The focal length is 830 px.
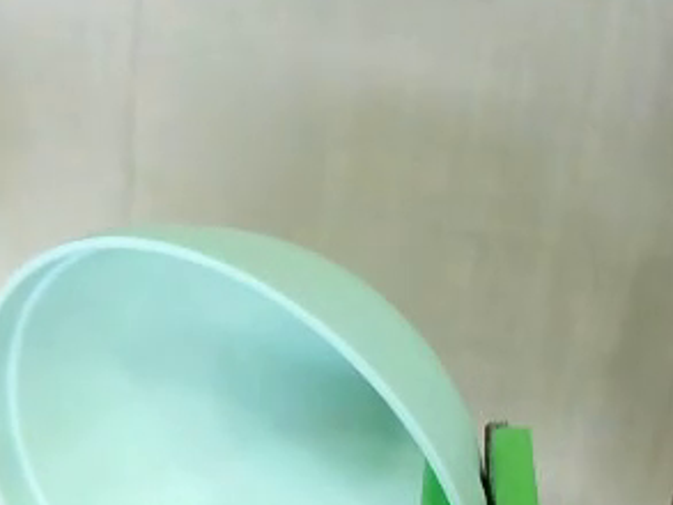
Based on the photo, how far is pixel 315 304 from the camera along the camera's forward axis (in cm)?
12.4

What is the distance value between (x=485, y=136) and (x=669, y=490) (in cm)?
11.9

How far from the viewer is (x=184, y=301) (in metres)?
0.163

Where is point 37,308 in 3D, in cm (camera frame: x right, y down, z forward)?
(-6.1, 1.1, 16.1)

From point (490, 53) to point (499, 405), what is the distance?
10.6 cm

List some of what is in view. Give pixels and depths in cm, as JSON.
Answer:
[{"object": "beige mat", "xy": [416, 21], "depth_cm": 23.0}, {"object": "bowl", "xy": [221, 448], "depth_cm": 18.1}]

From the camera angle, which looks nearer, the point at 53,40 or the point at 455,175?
the point at 455,175

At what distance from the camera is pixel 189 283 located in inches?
6.31

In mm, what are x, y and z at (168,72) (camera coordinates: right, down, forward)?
(-56, -58, 266)

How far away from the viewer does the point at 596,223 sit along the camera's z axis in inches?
8.86

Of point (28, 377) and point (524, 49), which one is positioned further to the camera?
point (524, 49)

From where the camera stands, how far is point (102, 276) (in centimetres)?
16.0

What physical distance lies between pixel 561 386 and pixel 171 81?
0.157 meters

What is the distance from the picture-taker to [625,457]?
9.28 inches

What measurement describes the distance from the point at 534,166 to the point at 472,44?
3.8 centimetres

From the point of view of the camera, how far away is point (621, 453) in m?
0.236

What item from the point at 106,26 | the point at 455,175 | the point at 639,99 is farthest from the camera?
the point at 106,26

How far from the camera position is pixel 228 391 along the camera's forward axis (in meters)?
0.174
